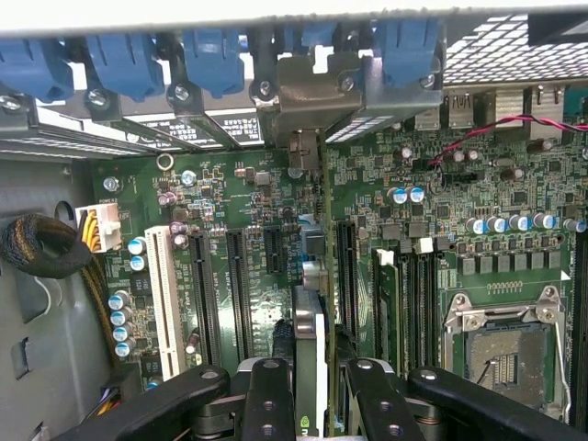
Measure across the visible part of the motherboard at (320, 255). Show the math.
Actual span ~ 26.7 cm
Edge pixels: (123, 240), (575, 275)
Span in pixels = sqrt((575 - 123)**2 + (275 - 240)**2) = 453 px
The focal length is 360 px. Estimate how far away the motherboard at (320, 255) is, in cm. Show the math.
Distance from the camera = focal length * actual span / span in pixels = 360 * 26.7 / 453 = 21.2 cm
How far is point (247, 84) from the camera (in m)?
0.09
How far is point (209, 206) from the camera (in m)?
0.20
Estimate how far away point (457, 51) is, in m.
0.12
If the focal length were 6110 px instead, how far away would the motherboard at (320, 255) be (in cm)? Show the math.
Distance from the camera = focal length * actual span / span in pixels = 6110 * 26.7 / 453 = 360.1 cm
